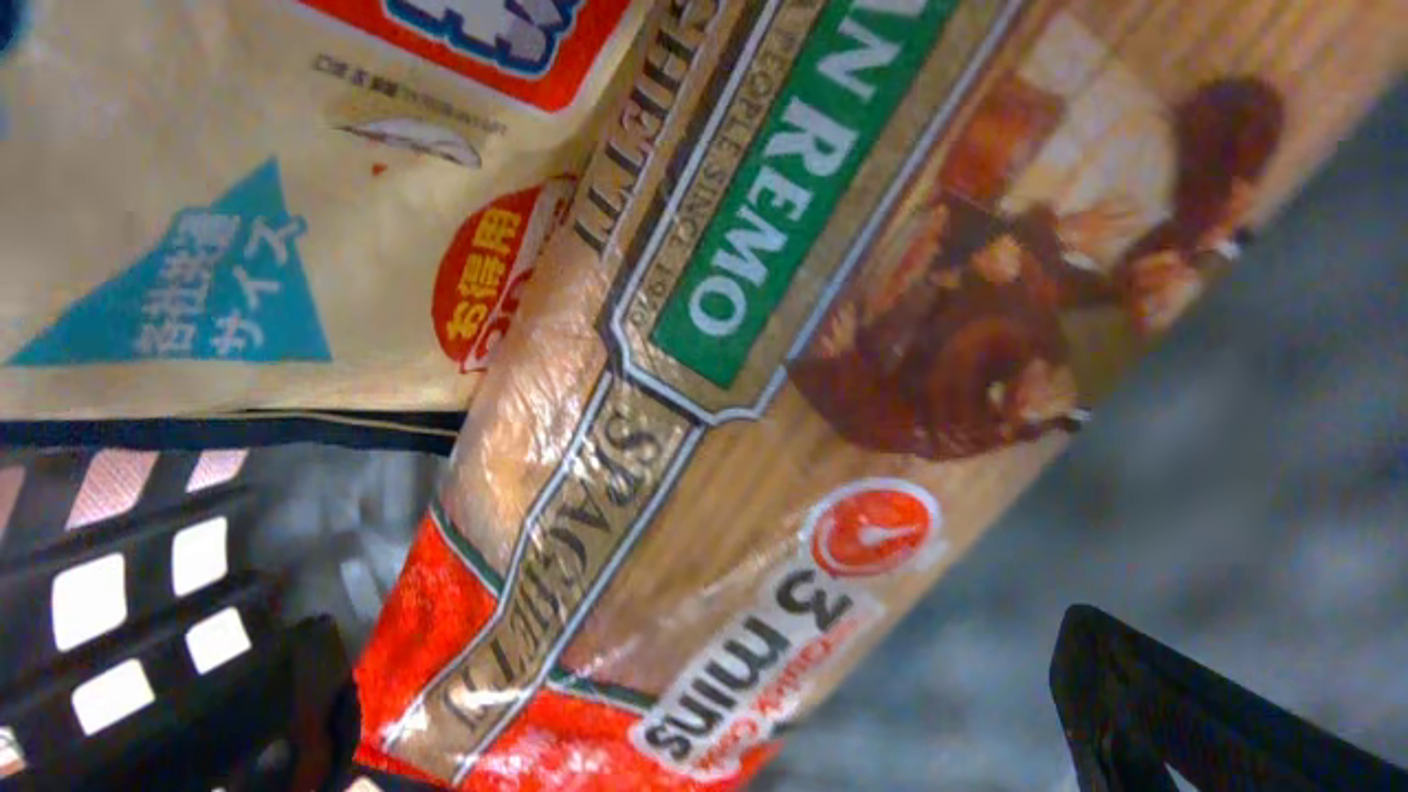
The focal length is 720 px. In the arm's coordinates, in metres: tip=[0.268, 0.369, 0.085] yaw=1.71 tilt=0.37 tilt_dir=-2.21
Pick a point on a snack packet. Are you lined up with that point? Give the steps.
Snack packet: pixel (920, 196)
Going straight down, the gripper lands at: (725, 601)
Offset right in the image ~ 0.024 m
Offset up in the image ~ 0.059 m
Image right, in the arm's axes = (cos(yaw), sin(yaw)) = (cos(1.71), sin(1.71)) = (-0.139, 0.990)
Image up, in the arm's axes = (-sin(yaw), cos(yaw)) = (-0.990, -0.139)
Move = offset right * image right + offset up * image up = 0.024 * (-0.139, 0.990) + 0.059 * (-0.990, -0.139) = (-0.062, 0.016) m
Target = tip + move = (0.268, 0.369) + (-0.062, 0.016) = (0.206, 0.385) m
Length of the move = sqrt((-0.062)**2 + 0.016**2) = 0.064 m
Lined up (within 0.02 m)? 0.064 >= 0.02, so no
